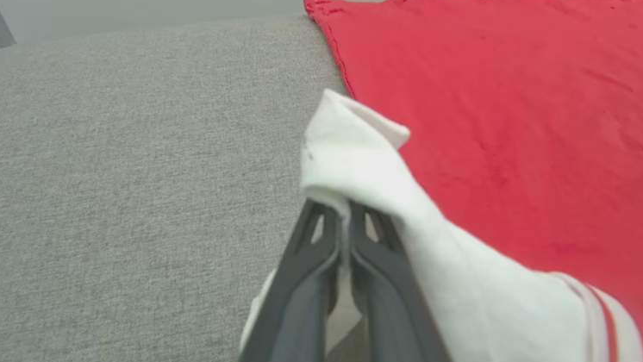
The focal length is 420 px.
Not the pixel distance, the real one: how far is pixel 109,157 from pixel 56,264? Tell me briefly.
=> distance from pixel 109,157 to pixel 56,264 is roughly 6.9 cm
How much farther from the viewer is pixel 342,78 than pixel 351,220? Answer in a sentence.
=> The distance from the camera to pixel 342,78 minus the distance to pixel 351,220 comes out to 19.7 cm.
Depth to pixel 248,184, please. Tell me briefly.
=> The image puts pixel 248,184 at a depth of 21.8 cm.
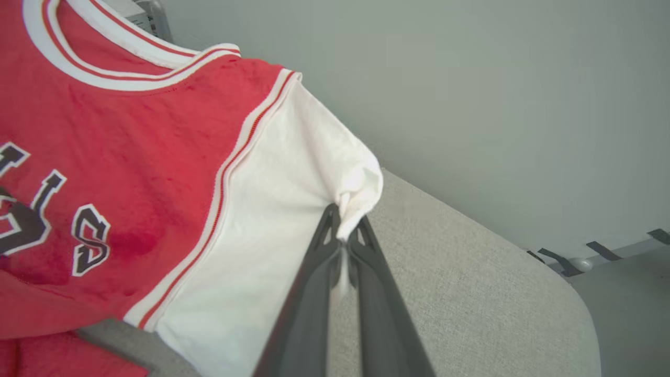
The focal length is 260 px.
Not the pixel distance, the real one: how far is pixel 263,29 from pixel 446,16? Tell me briefly.
=> distance from pixel 263,29 to pixel 446,16 is roughly 37.0 cm
How much farther from the viewer is pixel 328,75 than pixel 542,327? Answer in a sentence.
=> The distance from the camera to pixel 328,75 minus the distance to pixel 542,327 comes out to 24.5 cm.
Depth to pixel 263,29, please. Tell me briefly.
=> The image puts pixel 263,29 at a depth of 53.5 cm.
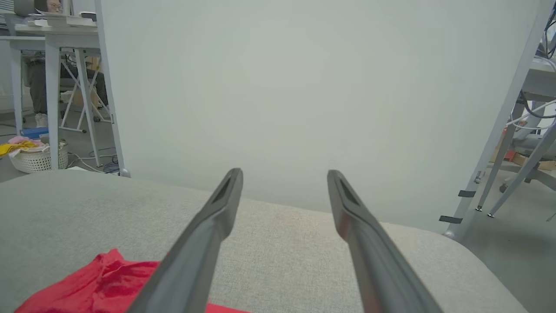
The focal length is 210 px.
Not the pixel distance, the real one: how far is pixel 428,243 from pixel 154,78? Tell me briefly.
=> distance from pixel 428,243 to pixel 154,78 is roughly 87.4 cm
How much farther from the viewer is pixel 323,71 than pixel 286,284? Answer in a sentence.
=> The distance from the camera to pixel 323,71 minus the distance to pixel 286,284 comes out to 29.1 cm.
Depth to pixel 201,36, please. Tell me briefly.
=> The image puts pixel 201,36 at a depth of 61.6 cm.
